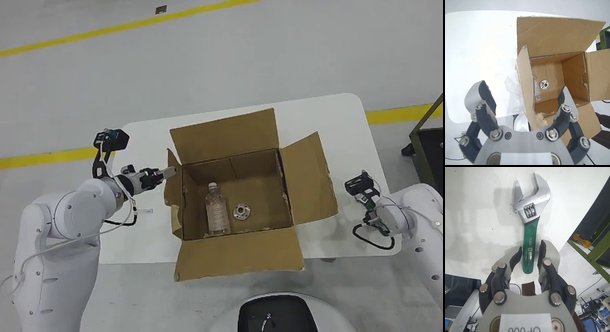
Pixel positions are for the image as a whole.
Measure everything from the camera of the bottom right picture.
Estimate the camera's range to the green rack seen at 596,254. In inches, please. 16.2
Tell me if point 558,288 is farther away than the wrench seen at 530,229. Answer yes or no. no
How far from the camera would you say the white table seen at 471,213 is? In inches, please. 3.7
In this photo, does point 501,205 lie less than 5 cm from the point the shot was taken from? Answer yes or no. no
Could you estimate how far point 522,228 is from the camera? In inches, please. 4.4
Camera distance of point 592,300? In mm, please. 2242
